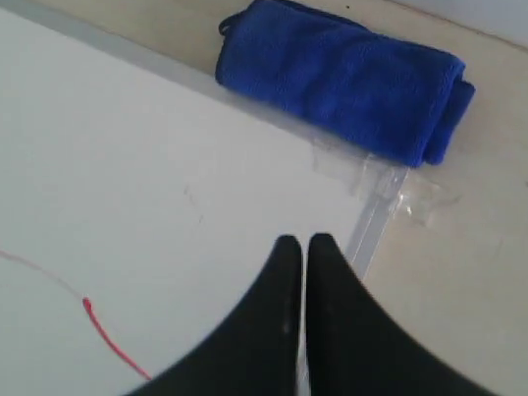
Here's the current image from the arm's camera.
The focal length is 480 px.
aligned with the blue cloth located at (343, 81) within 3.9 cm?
Yes.

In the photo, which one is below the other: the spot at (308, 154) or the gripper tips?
The gripper tips.

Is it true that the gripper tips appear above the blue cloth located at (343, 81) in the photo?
No.

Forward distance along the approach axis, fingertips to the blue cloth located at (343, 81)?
17.7 cm.

